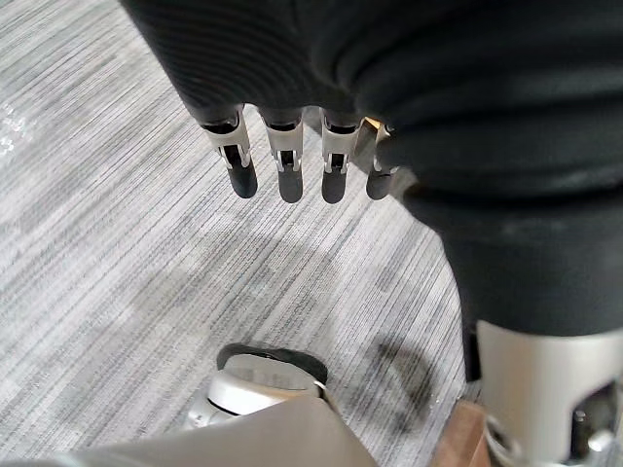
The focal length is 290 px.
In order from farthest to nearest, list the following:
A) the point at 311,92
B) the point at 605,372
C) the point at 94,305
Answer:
1. the point at 94,305
2. the point at 311,92
3. the point at 605,372

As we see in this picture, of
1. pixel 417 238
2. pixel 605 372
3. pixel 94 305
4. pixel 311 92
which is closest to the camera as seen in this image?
pixel 605 372

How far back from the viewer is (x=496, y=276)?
0.176ft

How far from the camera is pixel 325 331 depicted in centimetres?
54.2

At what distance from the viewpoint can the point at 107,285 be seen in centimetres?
49.4

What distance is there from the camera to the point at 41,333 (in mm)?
460

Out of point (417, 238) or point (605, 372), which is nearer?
point (605, 372)

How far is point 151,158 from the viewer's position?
1.809ft

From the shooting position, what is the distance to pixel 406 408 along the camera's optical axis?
54.4 centimetres

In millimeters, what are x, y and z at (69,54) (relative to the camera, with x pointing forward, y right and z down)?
(558, -484, -364)

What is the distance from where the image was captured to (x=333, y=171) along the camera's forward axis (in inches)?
6.71

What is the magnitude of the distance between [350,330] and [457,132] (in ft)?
1.758

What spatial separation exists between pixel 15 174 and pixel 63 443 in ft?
1.471

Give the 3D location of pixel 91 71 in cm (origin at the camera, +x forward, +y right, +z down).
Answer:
(56.2, -44.2, -33.1)

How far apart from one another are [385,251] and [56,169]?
624 millimetres

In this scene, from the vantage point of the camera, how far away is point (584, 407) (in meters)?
0.051

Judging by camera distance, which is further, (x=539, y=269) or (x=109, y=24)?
(x=109, y=24)

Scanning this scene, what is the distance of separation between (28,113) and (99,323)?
40.6cm

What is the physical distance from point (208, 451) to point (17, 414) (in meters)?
0.567

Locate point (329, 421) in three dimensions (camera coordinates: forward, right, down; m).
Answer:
(0.158, 0.005, 0.096)

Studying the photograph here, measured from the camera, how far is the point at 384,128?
7.0 cm

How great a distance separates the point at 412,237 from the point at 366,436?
38.4 centimetres

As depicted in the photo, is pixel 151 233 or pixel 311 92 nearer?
pixel 311 92
